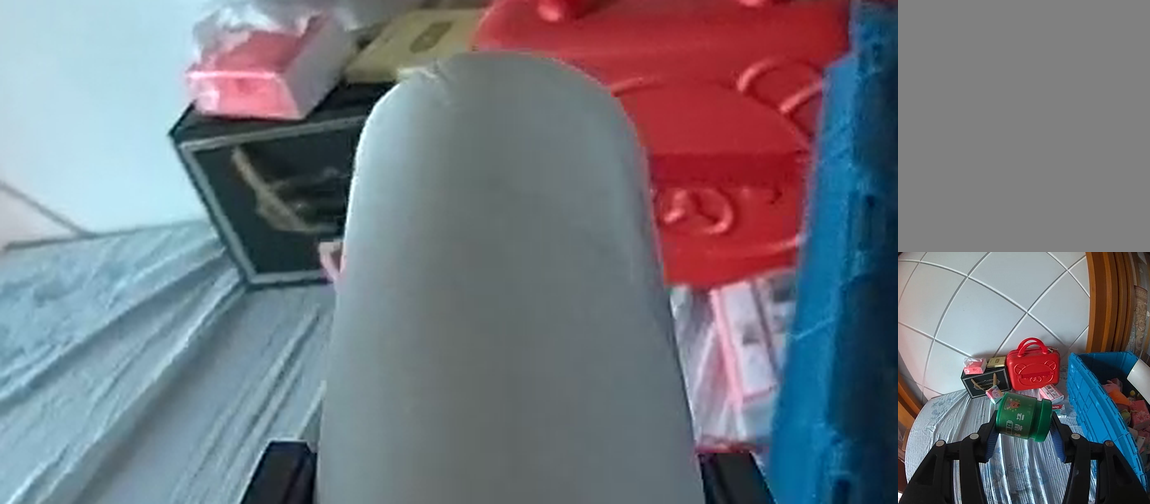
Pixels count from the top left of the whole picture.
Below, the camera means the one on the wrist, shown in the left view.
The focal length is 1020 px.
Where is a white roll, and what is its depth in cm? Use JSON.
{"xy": [505, 433], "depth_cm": 9.9}
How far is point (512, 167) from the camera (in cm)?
12.9
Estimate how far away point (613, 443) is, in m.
0.099
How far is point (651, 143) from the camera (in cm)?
67.3
